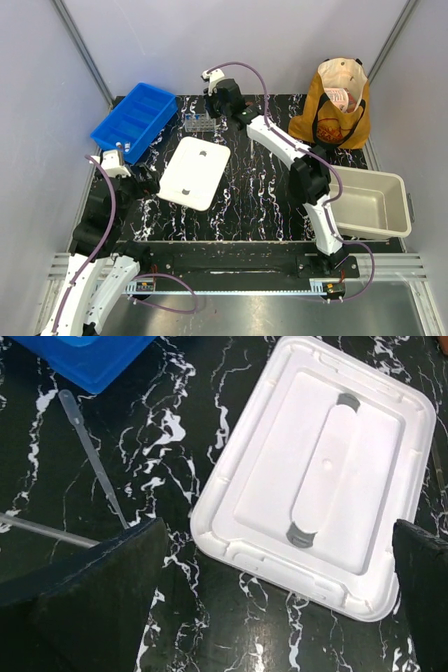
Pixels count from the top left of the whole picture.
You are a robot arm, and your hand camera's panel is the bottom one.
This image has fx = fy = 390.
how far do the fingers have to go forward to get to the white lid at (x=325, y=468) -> Estimated 20.8 cm.
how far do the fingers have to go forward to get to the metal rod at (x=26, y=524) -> Estimated 10.5 cm.
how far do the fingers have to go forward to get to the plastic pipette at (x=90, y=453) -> Estimated 17.6 cm.
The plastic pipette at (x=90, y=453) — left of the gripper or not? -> Yes.
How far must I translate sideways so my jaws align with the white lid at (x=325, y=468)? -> I'd say 5.0 cm to the right.
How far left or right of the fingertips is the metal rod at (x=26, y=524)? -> My estimate is 22.3 cm to the left.
